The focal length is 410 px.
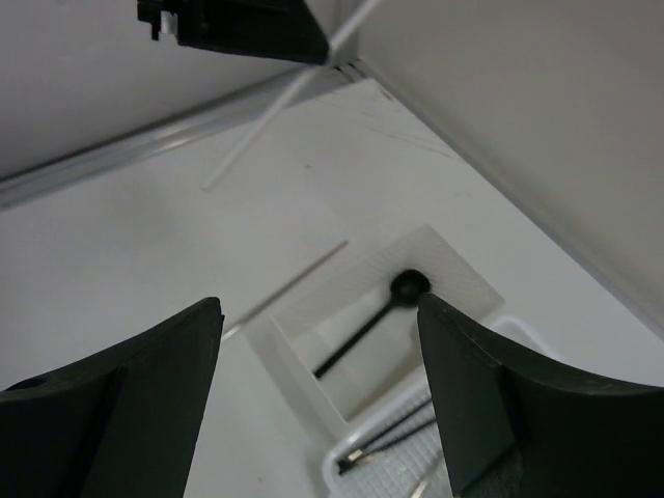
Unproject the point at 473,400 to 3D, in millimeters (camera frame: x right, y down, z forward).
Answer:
(31, 33, 91)

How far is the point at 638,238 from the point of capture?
50.7 cm

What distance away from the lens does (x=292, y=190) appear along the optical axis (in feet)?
1.925

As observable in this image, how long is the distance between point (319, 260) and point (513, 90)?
0.353 m

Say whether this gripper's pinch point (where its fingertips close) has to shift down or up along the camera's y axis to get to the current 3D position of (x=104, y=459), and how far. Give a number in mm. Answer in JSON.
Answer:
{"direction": "down", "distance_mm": 18}

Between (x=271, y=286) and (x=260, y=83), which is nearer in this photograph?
(x=271, y=286)

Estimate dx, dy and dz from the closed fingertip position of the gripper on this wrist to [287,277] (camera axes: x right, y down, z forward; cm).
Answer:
(-5.2, 1.3, 36.0)

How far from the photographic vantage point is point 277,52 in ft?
0.739

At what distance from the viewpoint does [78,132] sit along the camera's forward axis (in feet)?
2.142

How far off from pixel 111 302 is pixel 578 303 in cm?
57.3

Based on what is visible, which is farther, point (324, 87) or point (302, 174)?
point (324, 87)

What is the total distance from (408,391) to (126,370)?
35.4 cm

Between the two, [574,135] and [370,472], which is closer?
[370,472]

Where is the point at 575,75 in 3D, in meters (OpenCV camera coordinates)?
(0.283, -0.207, 0.474)

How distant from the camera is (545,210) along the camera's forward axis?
604 millimetres

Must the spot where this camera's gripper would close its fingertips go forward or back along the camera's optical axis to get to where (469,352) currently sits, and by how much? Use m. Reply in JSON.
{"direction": "back", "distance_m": 0.056}

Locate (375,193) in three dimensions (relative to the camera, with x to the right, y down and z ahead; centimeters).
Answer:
(6.0, -8.5, 59.5)

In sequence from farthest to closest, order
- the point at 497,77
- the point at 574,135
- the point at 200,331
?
the point at 497,77, the point at 574,135, the point at 200,331

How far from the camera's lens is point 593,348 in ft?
1.596

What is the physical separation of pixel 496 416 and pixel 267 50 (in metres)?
0.213

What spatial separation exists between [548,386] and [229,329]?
43.5 cm

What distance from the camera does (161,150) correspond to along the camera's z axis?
2.042ft

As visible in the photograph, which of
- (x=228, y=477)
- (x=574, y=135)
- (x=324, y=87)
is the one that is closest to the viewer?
(x=228, y=477)

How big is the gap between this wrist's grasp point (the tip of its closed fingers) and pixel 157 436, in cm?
7.0

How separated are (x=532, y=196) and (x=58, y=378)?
0.649 metres

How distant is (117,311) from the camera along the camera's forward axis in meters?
0.469

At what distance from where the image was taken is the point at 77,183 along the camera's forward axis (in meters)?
0.570
